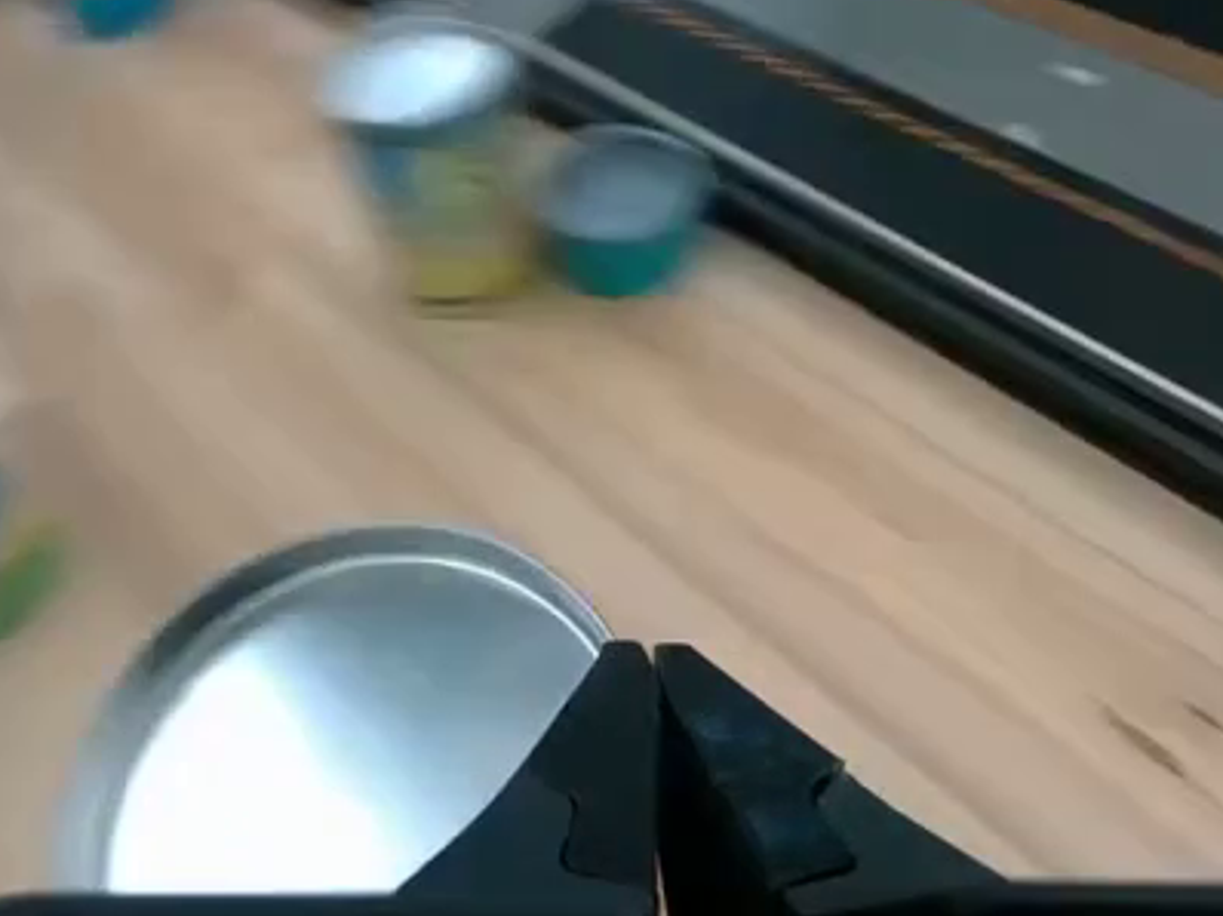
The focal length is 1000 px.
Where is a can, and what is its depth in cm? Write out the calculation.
Position in the image: (422, 87)
Endpoints: (417, 15), (437, 303)
Span in the image = sqrt((437 - 417)^2 + (303 - 15)^2) = 289 px
Real span ≈ 10.6 cm
Distance from the camera = focal length * real span / span in the image = 1000 * 10.6 / 289 = 36.7 cm
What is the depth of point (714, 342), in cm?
39.4
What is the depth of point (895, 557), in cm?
33.7
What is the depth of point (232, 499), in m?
0.39
